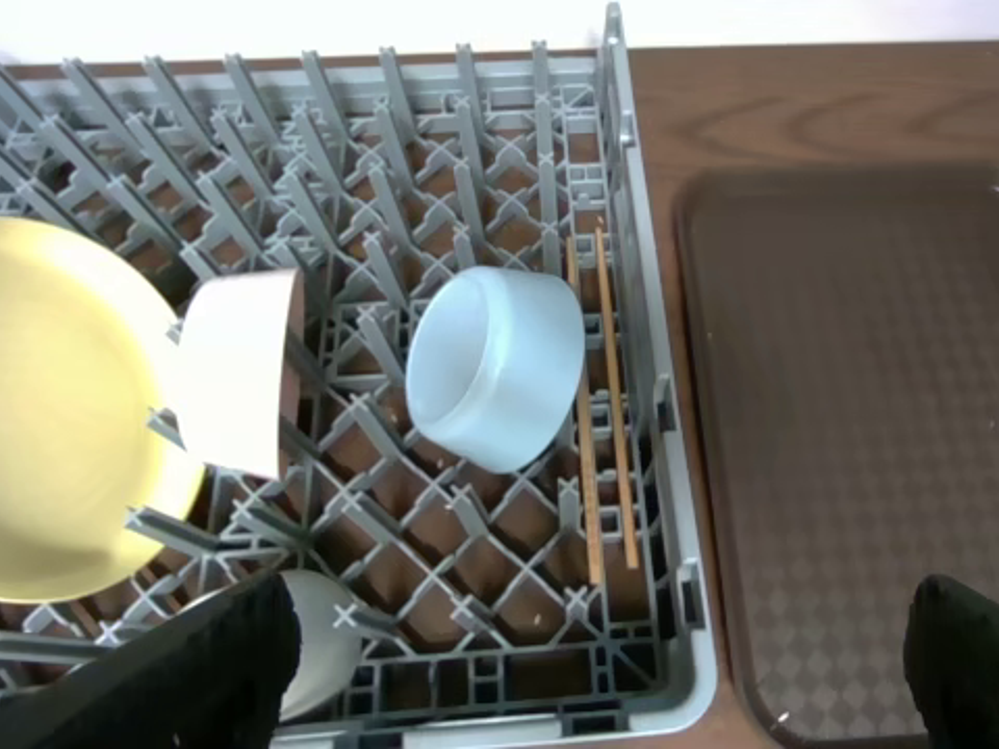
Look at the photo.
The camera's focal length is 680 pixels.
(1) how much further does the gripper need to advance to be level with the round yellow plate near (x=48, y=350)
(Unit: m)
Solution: 0.243 metres
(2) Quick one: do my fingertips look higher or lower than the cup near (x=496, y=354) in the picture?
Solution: lower
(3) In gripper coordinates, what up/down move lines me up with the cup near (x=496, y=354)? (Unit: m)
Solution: down 0.065 metres
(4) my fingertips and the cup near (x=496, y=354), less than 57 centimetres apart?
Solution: yes
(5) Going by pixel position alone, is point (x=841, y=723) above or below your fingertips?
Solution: below
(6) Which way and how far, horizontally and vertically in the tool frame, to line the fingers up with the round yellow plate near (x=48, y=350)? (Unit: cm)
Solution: left 28.0 centimetres; down 6.8 centimetres
